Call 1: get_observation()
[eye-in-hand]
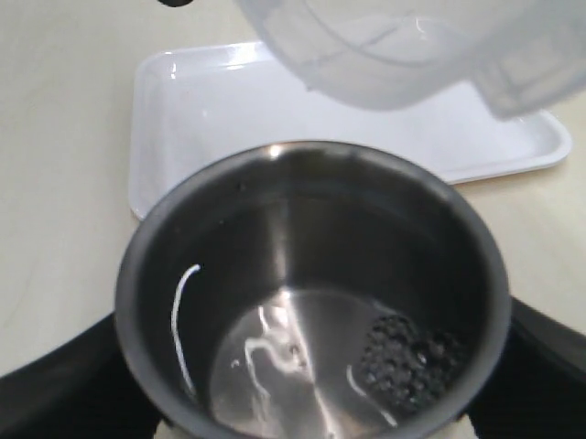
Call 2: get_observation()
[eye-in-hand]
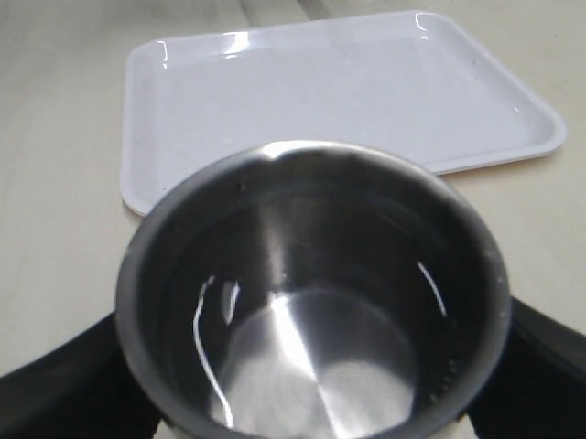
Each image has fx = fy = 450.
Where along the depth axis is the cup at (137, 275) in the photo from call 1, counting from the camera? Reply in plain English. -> The depth is 8.6 cm.
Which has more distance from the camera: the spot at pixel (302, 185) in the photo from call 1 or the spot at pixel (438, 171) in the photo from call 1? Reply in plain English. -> The spot at pixel (438, 171) in the photo from call 1, I'd say.
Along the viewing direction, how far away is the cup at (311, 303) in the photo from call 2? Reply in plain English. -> Its depth is about 12.6 cm.
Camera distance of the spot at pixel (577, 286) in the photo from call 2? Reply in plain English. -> Maybe 21.0 cm.
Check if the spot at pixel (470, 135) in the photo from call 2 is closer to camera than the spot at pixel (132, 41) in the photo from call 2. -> Yep
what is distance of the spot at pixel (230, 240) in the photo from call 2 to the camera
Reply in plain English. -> Looks like 11.4 cm.
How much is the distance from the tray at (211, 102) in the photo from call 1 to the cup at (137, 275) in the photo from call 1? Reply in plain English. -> Approximately 25.9 cm.
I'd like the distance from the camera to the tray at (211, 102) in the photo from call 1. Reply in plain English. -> Around 32.7 cm.
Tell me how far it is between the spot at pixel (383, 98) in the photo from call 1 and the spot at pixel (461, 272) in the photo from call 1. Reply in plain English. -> 25.5 cm
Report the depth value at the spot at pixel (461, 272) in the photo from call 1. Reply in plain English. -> The depth is 9.4 cm.
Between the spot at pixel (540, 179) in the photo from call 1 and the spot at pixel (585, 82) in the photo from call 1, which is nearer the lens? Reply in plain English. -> The spot at pixel (540, 179) in the photo from call 1 is the nearer one.
